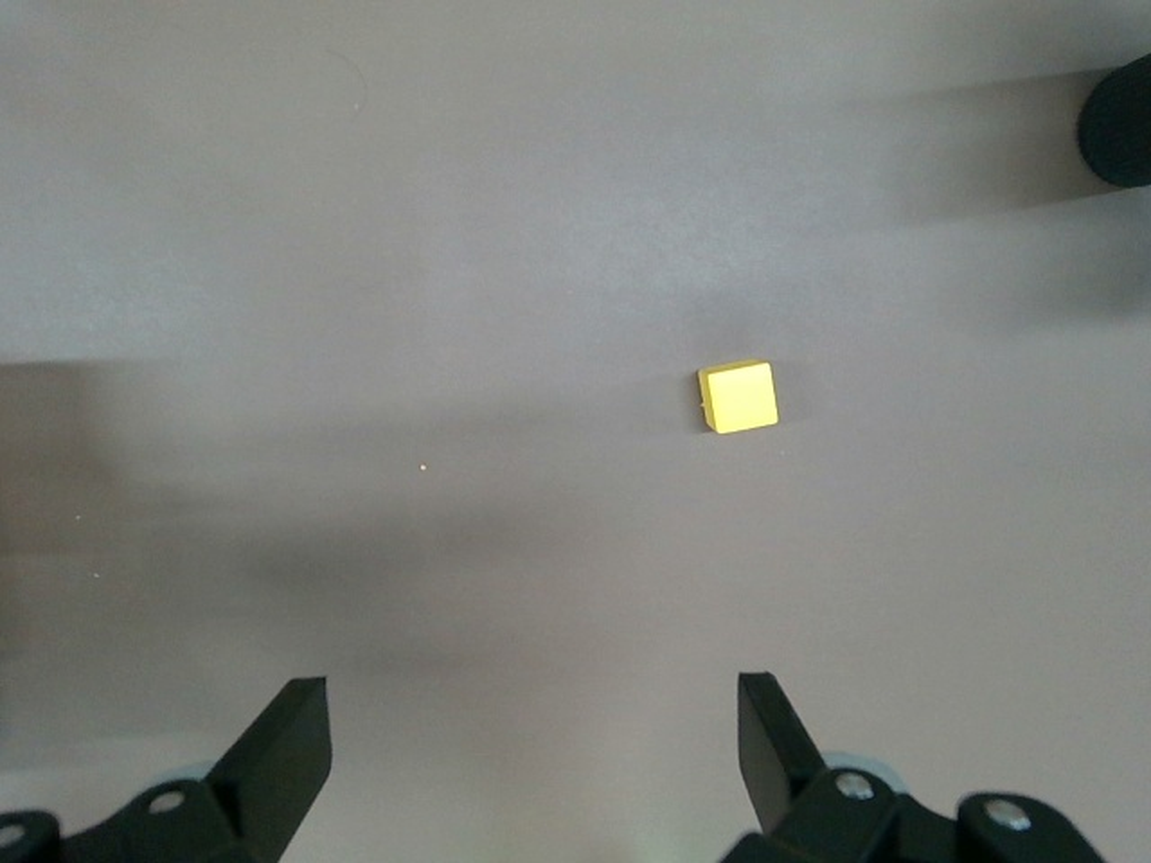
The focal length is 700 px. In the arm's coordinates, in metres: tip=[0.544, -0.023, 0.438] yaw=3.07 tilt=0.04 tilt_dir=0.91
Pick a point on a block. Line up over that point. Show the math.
Block: pixel (738, 391)
Going straight down, the gripper lands at: (574, 427)
Error right in the picture ≈ 0.129 m
Error up in the picture ≈ 0.034 m
Picture right, in the arm's axes = (cos(yaw), sin(yaw)) = (cos(3.07), sin(3.07)) = (-0.997, 0.072)
Picture up, in the arm's axes = (-sin(yaw), cos(yaw)) = (-0.072, -0.997)
Move = error right · picture right + error up · picture up = 0.129 · (-0.997, 0.072) + 0.034 · (-0.072, -0.997) = (-0.131, -0.025) m
Target = tip + move = (0.544, -0.023) + (-0.131, -0.025) = (0.413, -0.048) m
Distance to move = √((-0.131)² + (-0.025)²) = 0.133 m
Lined up before moving (within 0.02 m)? 0.133 ≥ 0.02, so no
